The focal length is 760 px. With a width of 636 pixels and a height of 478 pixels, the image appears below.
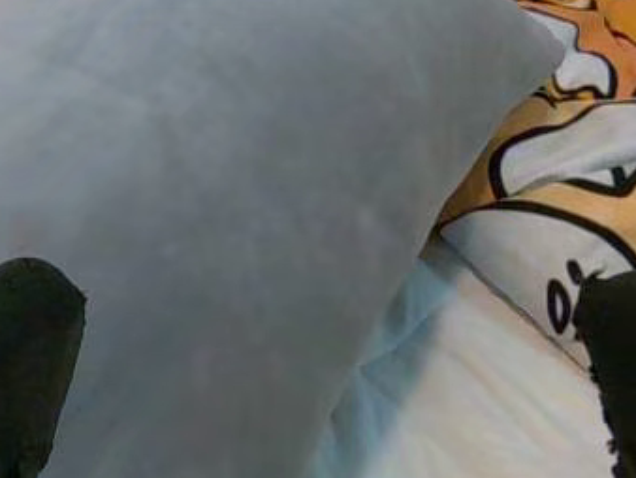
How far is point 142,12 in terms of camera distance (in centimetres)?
23.9

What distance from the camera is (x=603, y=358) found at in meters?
0.10

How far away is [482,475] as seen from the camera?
11.70 inches

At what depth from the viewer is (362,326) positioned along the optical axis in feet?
0.80

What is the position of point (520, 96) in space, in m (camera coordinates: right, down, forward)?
(0.099, -0.070, 0.381)

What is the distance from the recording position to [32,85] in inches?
8.08

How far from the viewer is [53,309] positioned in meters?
0.09

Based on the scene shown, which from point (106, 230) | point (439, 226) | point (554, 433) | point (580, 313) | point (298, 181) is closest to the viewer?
point (580, 313)

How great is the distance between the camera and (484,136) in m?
0.35

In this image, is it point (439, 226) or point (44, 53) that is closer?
point (44, 53)

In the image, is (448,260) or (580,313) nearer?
(580,313)

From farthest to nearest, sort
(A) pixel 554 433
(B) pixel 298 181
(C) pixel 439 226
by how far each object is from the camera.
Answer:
(C) pixel 439 226 > (A) pixel 554 433 > (B) pixel 298 181

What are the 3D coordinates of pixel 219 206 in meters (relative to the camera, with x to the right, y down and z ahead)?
(-0.026, -0.009, 0.201)

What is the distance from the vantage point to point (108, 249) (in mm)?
178

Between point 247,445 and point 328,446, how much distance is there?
0.397 feet

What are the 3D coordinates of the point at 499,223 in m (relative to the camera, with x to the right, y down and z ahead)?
(0.085, -0.007, 0.367)

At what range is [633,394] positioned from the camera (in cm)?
9.2

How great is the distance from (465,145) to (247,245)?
6.09 inches

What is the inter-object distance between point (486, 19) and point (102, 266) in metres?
0.24

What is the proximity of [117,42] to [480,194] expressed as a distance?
0.21 m

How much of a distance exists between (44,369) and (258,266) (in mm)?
118

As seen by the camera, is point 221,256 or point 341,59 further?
point 341,59

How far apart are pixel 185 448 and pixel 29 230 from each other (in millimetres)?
62
